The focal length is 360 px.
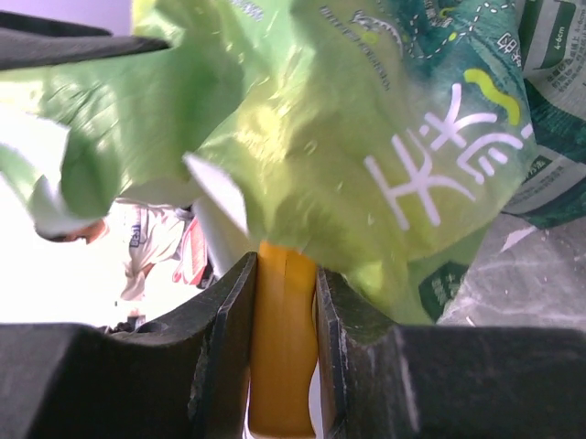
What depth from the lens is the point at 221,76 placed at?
0.397 ft

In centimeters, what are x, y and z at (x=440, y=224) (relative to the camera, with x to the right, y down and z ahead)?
(4.4, 0.2, 11.2)

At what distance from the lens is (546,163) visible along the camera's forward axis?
151 millimetres

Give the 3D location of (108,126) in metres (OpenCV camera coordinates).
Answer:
(-0.057, -0.027, 0.107)

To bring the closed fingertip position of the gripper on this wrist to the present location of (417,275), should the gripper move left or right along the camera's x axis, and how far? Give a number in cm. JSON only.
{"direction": "right", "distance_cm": 4.3}

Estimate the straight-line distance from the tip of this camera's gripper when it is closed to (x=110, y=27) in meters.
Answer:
0.60

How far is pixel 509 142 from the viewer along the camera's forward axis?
4.31 inches

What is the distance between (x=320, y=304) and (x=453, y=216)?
0.05 metres

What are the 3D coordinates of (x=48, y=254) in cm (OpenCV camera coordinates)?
(-111.6, 16.4, 158.3)

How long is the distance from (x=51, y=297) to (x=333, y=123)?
1.89 m

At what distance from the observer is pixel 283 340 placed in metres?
0.11

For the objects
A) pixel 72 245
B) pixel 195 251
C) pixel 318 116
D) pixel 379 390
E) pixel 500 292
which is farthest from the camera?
pixel 72 245

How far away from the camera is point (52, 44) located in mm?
127

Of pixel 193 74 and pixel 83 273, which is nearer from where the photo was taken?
pixel 193 74

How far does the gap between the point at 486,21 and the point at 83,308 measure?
187.2 cm

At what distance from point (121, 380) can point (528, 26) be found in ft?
0.47

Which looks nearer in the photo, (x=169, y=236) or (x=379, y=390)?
(x=379, y=390)

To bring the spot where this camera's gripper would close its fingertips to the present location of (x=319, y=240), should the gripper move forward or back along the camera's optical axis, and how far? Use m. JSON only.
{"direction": "back", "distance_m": 0.044}

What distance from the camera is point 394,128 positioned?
111mm

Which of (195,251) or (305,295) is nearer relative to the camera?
(305,295)

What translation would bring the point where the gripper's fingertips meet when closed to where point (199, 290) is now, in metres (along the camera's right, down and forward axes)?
(-0.229, 0.150, 0.686)

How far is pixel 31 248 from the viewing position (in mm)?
1593

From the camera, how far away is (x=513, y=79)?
109 millimetres

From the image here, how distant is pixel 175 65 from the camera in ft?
0.38

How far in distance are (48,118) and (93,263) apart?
1.73 meters

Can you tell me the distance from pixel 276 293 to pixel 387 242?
1.54 inches

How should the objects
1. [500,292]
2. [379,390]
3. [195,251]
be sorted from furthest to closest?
[195,251], [500,292], [379,390]
